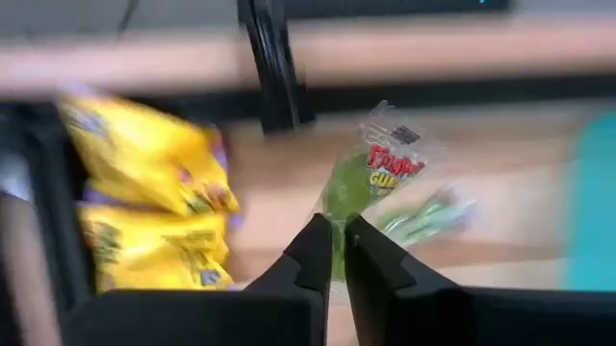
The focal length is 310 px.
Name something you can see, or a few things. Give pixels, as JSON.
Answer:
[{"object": "green candy packet", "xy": [371, 173]}]

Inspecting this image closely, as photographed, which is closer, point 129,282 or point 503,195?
point 129,282

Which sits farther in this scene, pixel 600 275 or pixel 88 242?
pixel 600 275

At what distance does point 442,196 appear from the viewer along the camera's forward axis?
0.185 meters

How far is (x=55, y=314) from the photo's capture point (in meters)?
0.169

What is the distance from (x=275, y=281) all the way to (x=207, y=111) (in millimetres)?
116

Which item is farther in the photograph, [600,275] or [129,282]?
[600,275]

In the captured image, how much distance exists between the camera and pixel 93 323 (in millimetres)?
35

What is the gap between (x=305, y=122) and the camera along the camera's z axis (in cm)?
15.1

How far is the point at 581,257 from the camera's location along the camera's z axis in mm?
197

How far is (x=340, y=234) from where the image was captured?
95 millimetres

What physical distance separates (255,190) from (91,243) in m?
0.090

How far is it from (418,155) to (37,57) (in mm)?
205

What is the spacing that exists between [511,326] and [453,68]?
0.513ft

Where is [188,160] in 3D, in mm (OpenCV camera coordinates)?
(-59, -8, 151)

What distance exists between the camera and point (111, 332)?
0.035m

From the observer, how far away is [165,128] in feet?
0.477

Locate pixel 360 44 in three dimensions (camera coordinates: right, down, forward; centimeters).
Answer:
(2.6, -6.9, 16.3)
